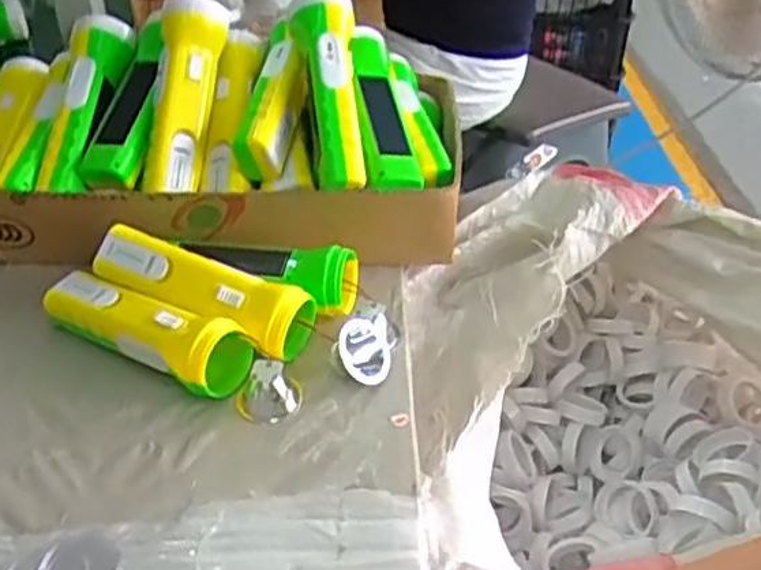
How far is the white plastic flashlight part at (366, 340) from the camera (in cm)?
58.0
